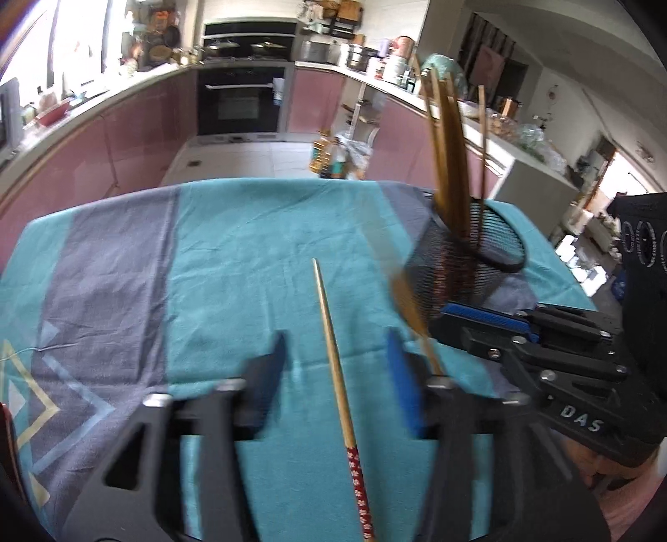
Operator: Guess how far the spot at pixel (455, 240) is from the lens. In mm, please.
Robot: approx. 152 mm
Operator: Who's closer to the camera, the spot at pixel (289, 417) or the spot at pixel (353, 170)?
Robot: the spot at pixel (289, 417)
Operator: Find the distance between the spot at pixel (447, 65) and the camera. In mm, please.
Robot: approx. 1095 mm
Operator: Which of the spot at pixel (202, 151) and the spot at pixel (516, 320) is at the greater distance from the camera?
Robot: the spot at pixel (202, 151)
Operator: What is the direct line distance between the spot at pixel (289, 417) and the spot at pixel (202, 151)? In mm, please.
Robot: approx. 2347 mm
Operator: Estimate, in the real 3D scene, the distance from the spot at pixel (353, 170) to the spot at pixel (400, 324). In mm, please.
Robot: approx. 1606 mm
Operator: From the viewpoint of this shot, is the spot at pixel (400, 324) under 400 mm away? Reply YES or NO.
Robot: YES
